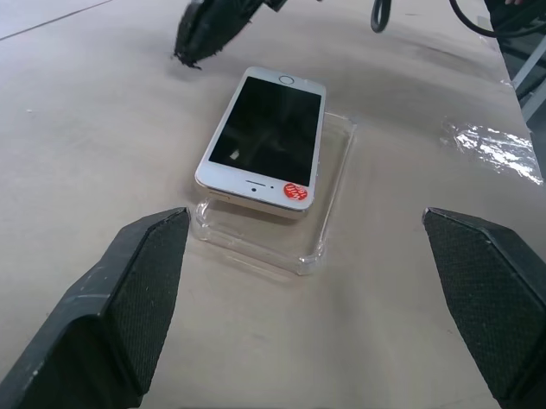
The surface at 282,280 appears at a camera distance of 141 mm.
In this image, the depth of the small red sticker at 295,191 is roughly 158 mm.
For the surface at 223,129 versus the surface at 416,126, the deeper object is the surface at 416,126.
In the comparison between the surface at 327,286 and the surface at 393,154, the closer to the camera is the surface at 327,286.
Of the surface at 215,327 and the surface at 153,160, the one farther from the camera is the surface at 153,160.
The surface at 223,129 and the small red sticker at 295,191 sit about 56 mm from each other.
